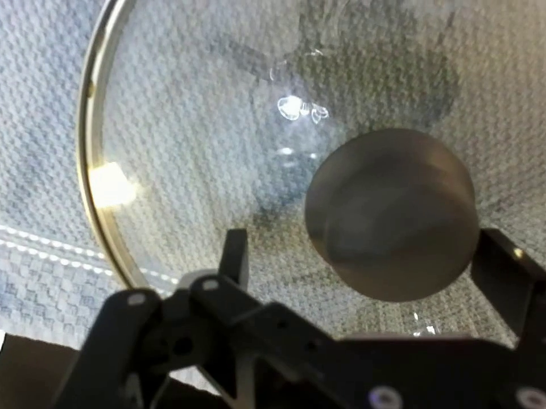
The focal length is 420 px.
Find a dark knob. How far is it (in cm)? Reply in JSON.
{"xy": [391, 219], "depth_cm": 13.3}
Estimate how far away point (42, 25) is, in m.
0.168
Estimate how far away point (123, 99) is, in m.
0.178
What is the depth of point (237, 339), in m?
0.094
